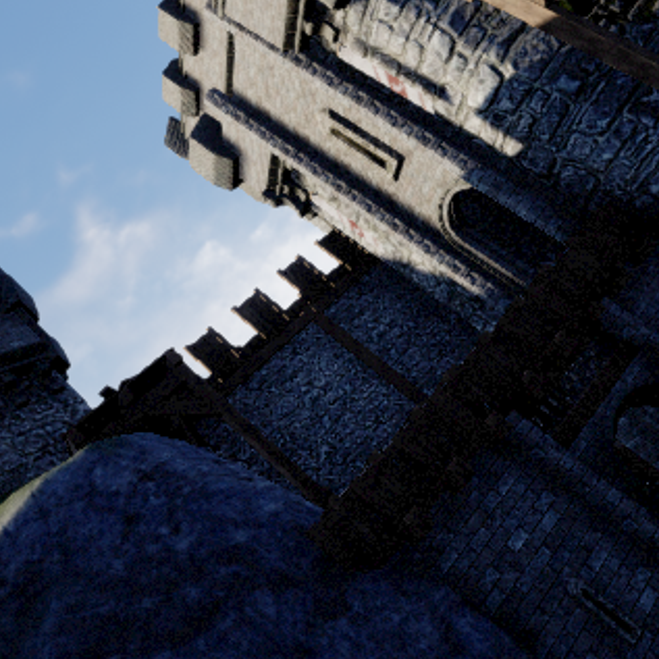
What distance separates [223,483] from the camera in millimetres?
10218

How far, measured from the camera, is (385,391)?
61.5 ft

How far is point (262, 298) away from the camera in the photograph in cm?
2097

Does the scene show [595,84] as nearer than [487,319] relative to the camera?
Yes

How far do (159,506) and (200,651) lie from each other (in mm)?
2342

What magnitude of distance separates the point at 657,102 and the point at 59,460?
13.9 metres

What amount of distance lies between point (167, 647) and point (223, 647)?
27.5 inches

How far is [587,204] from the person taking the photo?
570 inches

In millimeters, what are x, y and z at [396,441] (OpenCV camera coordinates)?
(931, 1657, 10161)

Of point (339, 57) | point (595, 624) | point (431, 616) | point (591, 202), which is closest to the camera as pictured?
point (431, 616)

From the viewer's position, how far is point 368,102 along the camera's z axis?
15857 mm

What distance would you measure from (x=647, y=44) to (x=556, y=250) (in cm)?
613

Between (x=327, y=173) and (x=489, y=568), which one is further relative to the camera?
(x=327, y=173)

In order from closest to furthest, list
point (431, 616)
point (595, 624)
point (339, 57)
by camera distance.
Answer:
point (431, 616) → point (595, 624) → point (339, 57)

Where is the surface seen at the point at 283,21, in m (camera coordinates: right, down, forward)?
(-1.17, -7.48, 15.87)

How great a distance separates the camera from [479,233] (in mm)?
17541

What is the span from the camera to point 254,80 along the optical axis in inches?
731

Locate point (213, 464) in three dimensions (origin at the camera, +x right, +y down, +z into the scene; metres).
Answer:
(-1.97, 2.21, 10.90)

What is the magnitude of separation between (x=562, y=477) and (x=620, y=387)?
6.89 ft

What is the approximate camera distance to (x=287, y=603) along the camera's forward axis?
837 centimetres

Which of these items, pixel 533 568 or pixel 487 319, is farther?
pixel 487 319

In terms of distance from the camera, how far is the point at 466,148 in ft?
50.1

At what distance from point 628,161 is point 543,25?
359cm
